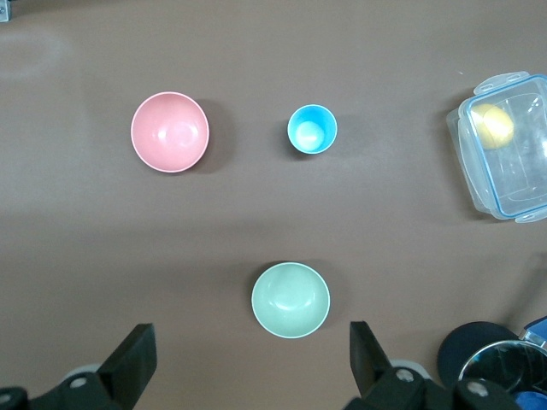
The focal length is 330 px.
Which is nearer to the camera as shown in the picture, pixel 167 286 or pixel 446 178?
pixel 446 178

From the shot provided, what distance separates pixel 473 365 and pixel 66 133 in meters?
0.832

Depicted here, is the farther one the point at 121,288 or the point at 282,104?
the point at 121,288

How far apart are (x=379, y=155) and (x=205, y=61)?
1.167 feet

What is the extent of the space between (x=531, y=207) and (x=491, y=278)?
0.144m

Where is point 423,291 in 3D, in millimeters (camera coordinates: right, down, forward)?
(272, 157, 605)

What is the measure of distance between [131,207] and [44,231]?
0.604 feet

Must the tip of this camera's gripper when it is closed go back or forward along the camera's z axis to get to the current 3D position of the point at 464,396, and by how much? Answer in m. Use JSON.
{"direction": "back", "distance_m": 0.071}

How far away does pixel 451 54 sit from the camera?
1.863ft

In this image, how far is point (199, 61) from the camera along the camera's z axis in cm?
59.3

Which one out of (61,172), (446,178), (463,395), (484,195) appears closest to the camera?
(463,395)

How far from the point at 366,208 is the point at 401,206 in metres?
0.063

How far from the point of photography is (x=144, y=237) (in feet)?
2.055

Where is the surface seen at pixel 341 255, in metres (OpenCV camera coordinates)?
(0.121, 0.091, 0.609)

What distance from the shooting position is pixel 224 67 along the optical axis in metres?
0.592

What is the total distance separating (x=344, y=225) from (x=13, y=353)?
0.702m

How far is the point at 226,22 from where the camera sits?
586 mm

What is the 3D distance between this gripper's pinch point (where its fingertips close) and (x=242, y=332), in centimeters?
50.4

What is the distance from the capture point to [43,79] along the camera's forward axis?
2.010ft

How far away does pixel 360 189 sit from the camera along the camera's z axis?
0.596 metres

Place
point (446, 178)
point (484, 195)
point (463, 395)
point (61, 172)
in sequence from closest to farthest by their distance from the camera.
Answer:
point (463, 395)
point (484, 195)
point (446, 178)
point (61, 172)

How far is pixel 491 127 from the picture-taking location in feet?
1.773

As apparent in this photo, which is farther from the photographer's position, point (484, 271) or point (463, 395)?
point (484, 271)

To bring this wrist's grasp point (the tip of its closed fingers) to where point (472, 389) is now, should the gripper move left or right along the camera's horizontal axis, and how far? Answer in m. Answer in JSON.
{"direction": "right", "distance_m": 0.067}

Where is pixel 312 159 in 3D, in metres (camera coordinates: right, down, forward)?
(0.066, -0.085, 0.596)

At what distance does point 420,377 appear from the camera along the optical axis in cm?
10.3

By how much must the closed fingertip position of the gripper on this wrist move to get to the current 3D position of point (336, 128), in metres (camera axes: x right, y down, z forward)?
(0.109, -0.186, 0.371)
